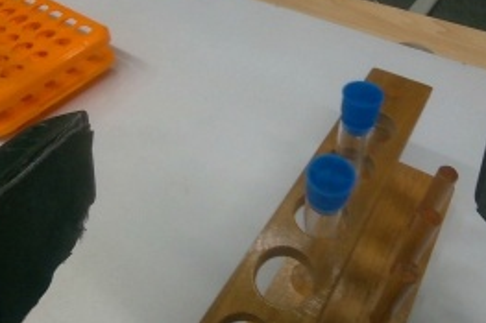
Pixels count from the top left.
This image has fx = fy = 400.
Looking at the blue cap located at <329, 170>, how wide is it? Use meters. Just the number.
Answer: 0.015
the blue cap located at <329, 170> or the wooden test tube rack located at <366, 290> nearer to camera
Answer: blue cap
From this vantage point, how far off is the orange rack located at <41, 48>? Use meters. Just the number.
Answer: 0.332
